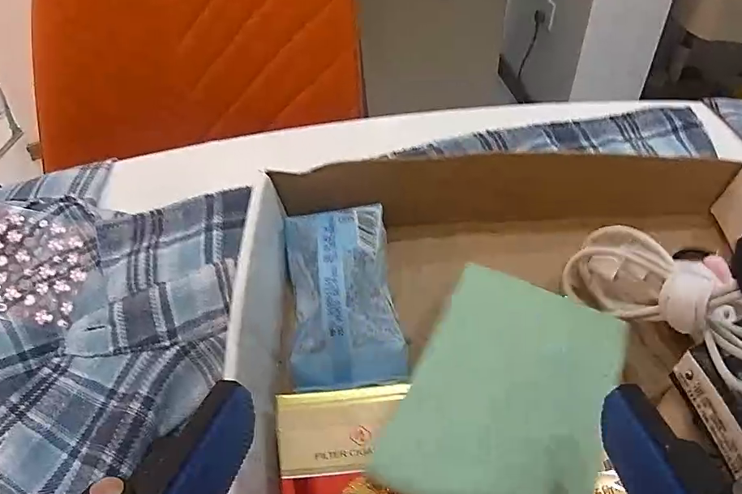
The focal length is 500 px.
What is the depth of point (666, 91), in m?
1.60
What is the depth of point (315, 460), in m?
0.15
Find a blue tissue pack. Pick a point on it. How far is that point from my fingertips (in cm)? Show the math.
Where the fingertips would meet: at (422, 382), depth ≈ 13.1 cm
Blue tissue pack: at (346, 342), depth ≈ 16.5 cm
Ahead = object depth - fingertip depth = 16.5 - 13.1 = 3.4 cm
Right of the fingertips ≈ -2.5 cm
Down from the fingertips ≈ -0.5 cm
Distance = sqrt(ahead^2 + right^2 + down^2) = sqrt(3.4^2 + (-2.5)^2 + (-0.5)^2) = 4.2 cm
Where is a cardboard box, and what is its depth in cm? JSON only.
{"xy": [513, 214], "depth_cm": 22.9}
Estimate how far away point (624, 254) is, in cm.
19.9
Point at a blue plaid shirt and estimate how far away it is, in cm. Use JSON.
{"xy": [18, 415], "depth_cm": 14.4}
